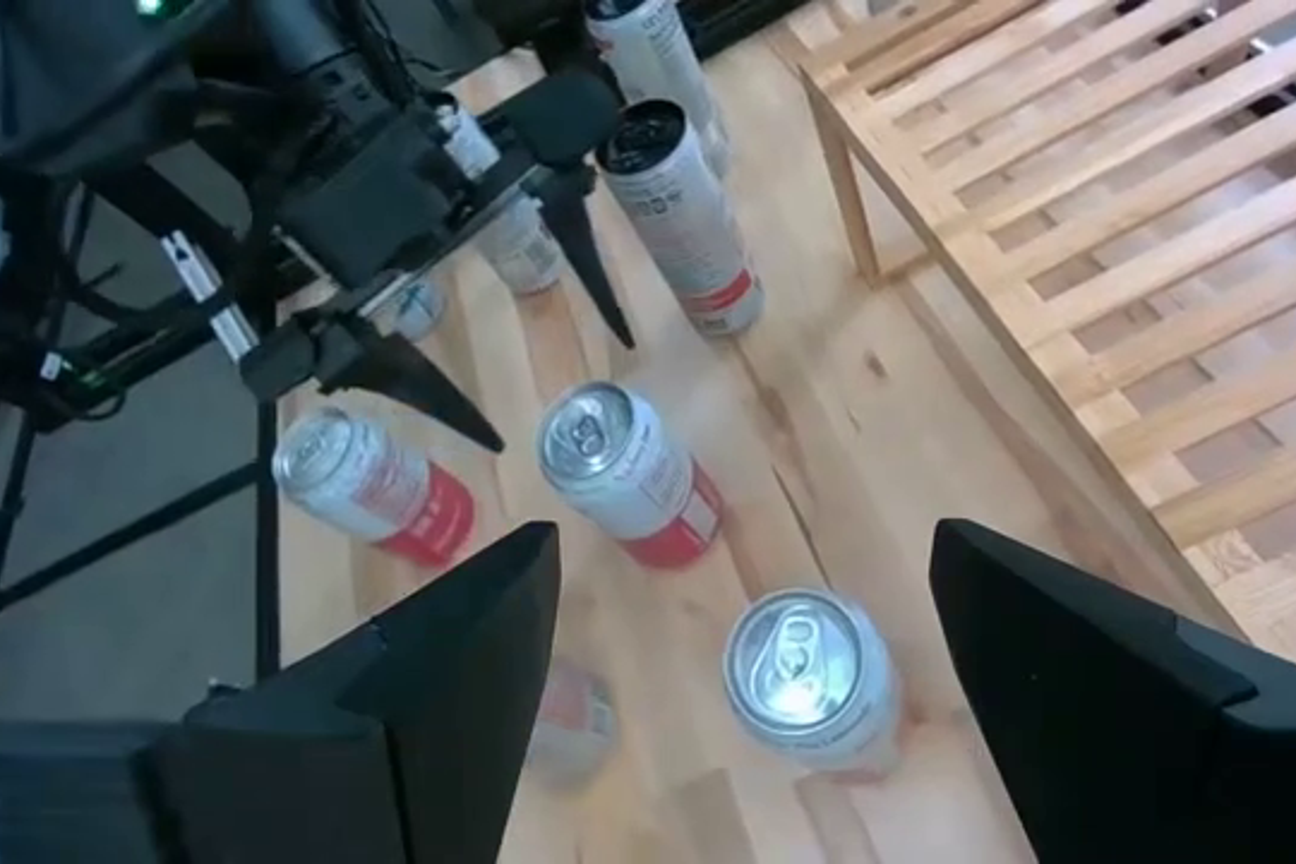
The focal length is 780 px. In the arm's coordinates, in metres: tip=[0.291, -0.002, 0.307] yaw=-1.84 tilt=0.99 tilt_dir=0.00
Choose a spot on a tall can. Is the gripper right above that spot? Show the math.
Tall can: at (814, 682)
Spot straight below the gripper: (975, 816)
Offset right in the image ≈ -0.040 m
Offset up in the image ≈ 0.033 m
Image right, in the arm's axes = (cos(yaw), sin(yaw)) = (cos(-1.84), sin(-1.84)) = (-0.266, -0.964)
Image up, in the arm's axes = (-sin(yaw), cos(yaw)) = (0.964, -0.266)
Move = offset right * image right + offset up * image up = -0.040 * (-0.266, -0.964) + 0.033 * (0.964, -0.266) = (0.042, 0.030) m
Target = tip + move = (0.291, -0.002) + (0.042, 0.030) = (0.333, 0.028) m
Length of the move = sqrt(0.042^2 + 0.030^2) = 0.052 m
Lined up (within 0.02 m)? 0.052 >= 0.02, so no
